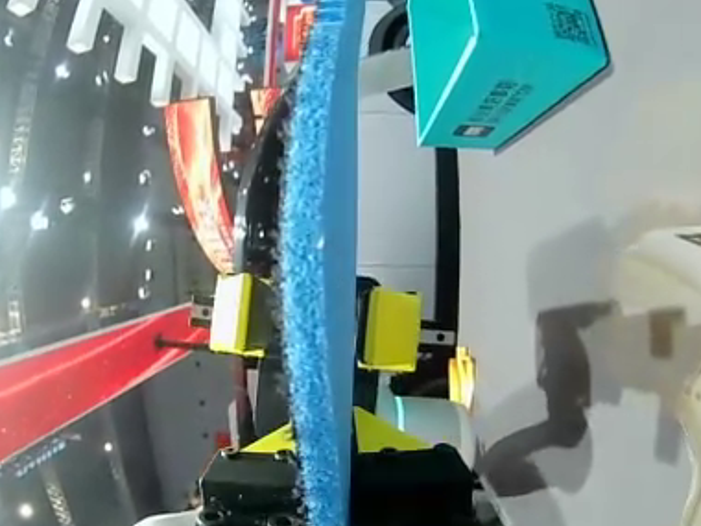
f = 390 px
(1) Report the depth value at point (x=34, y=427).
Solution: 11.1 feet
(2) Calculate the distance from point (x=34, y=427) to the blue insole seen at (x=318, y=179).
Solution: 18.2 feet
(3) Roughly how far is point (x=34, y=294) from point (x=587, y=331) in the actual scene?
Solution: 17.9 feet
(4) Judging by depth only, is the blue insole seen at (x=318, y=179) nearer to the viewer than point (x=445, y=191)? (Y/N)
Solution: Y
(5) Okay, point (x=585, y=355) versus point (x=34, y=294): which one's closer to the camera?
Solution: point (x=585, y=355)
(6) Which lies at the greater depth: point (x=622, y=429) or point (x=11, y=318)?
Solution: point (x=11, y=318)
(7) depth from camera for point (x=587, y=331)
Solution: 1.2 feet
